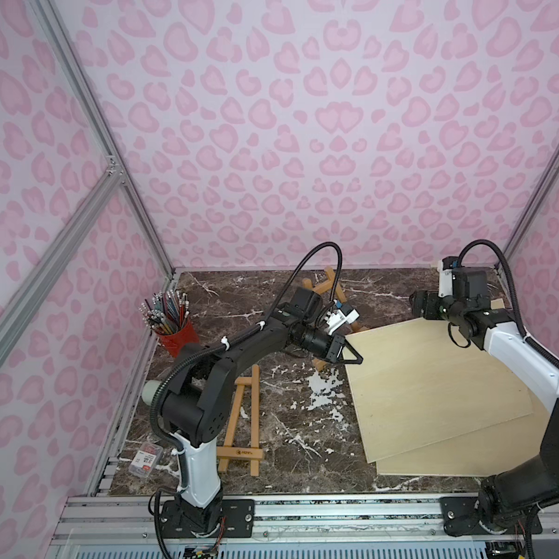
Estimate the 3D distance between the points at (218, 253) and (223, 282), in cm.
11.0
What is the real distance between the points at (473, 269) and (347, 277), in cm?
55.3
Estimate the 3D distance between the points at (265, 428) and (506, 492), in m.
0.535
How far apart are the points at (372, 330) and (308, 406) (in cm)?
26.8
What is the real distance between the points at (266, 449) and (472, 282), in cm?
60.9
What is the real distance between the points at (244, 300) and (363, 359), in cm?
49.8
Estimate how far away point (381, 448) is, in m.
0.833
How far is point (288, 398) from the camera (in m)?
0.931
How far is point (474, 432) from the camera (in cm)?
85.2
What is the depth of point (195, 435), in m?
0.502
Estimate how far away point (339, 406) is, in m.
0.918
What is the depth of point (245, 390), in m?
0.943
